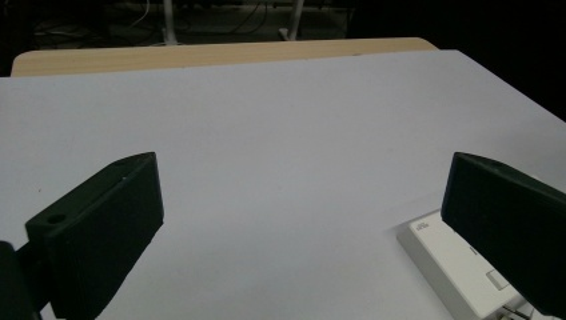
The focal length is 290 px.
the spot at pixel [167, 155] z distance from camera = 11.6 inches.
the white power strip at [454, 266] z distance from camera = 9.7 inches.
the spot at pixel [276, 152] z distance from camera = 12.9 inches.
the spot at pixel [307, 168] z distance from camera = 12.6 inches.
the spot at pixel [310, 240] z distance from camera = 10.3 inches.
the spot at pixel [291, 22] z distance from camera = 71.3 inches.
